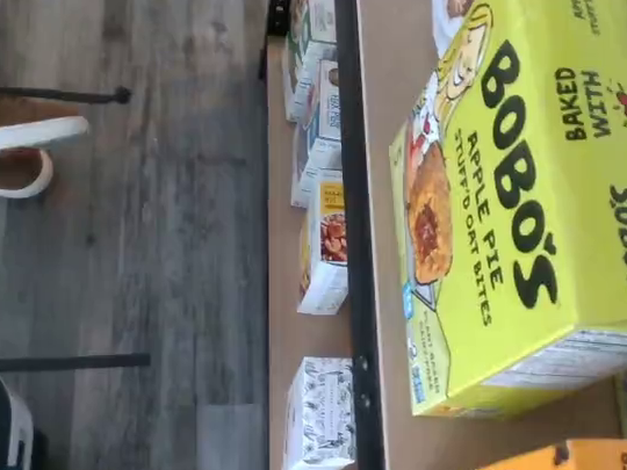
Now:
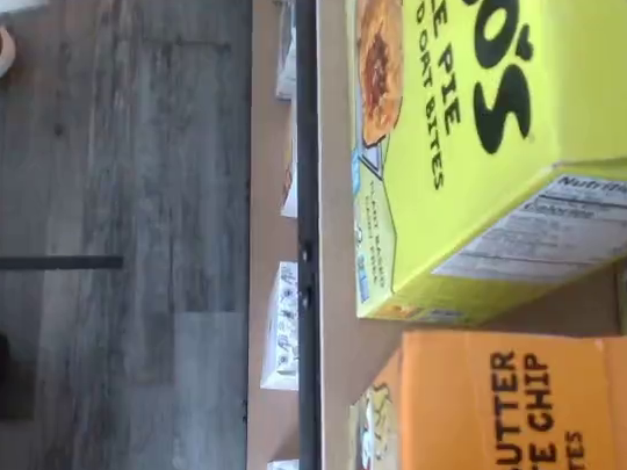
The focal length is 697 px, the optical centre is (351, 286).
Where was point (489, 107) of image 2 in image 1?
[525, 278]
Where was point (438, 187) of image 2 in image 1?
[487, 324]
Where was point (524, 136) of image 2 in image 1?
[553, 302]
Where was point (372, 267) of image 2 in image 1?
[427, 376]
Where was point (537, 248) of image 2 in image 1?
[560, 368]
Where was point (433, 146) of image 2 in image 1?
[481, 295]
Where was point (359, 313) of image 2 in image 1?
[414, 412]
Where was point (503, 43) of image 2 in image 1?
[534, 240]
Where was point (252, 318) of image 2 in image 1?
[272, 410]
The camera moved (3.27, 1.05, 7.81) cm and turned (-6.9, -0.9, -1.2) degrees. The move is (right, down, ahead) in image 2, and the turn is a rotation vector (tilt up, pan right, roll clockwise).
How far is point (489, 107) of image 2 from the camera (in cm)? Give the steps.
Same point in image 1: (525, 278)
Lens distortion: small
Corrected for the turn = (525, 278) rotated by (6.9, 0.9, 1.2) degrees = (539, 197)
Disparity in y = 197 - 107 = 90 px
Pixels from centre = 197 - 286 = -89 px
Depth = (focal length * move down - pixels from centre * move ahead) / disparity = (697 * 1.05 - (-89) * 7.81) / 90 = (731.85 - (-695.09)) / 90 = 1426.94 / 90 = 15.9 cm
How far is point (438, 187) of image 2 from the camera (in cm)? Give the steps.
Same point in image 1: (487, 324)
Lens distortion: small
Corrected for the turn = (487, 324) rotated by (6.9, 0.9, 1.2) degrees = (499, 243)
Disparity in x = 499 - 438 = 61 px
Pixels from centre = 499 - 351 = 148 px
Depth = (focal length * move right - pixels from centre * move ahead) / disparity = (697 * 3.27 - 148 * 7.81) / 61 = (2279.19 - 1155.88) / 61 = 1123.31 / 61 = 18.4 cm
